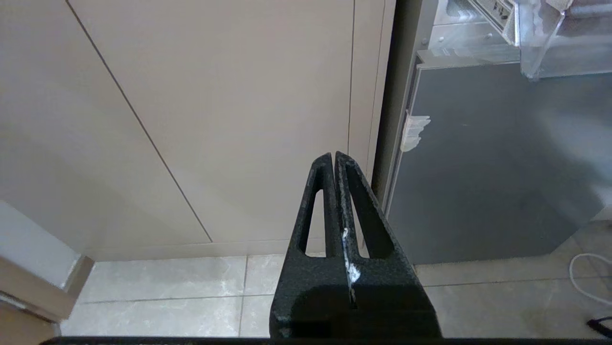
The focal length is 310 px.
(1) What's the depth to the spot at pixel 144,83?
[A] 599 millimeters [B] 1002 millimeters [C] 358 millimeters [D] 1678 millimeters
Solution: [A]
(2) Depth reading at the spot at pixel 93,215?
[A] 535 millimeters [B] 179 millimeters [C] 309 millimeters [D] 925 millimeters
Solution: [D]
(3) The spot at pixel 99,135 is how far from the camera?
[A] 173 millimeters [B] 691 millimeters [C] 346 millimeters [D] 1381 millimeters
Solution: [B]
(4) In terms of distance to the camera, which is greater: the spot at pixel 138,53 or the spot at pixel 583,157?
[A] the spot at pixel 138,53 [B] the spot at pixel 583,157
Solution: [B]
